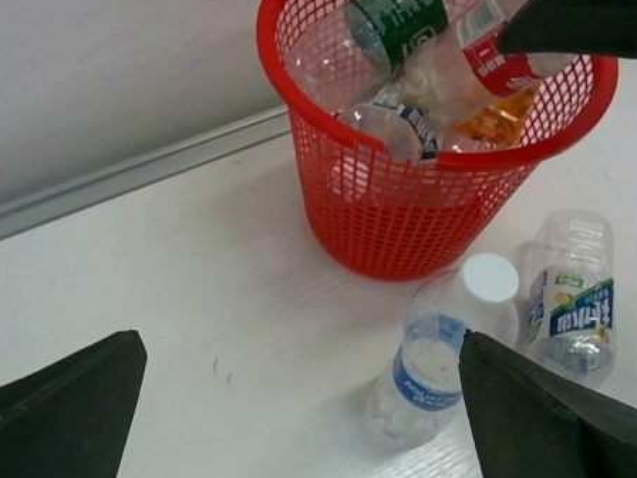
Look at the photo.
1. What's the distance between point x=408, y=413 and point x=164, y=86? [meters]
0.420 m
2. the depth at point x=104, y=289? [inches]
20.4 in
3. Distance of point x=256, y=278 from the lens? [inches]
21.0 in
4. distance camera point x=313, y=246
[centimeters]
55.6 cm
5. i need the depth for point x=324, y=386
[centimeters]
47.7 cm
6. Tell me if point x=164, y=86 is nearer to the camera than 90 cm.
Yes
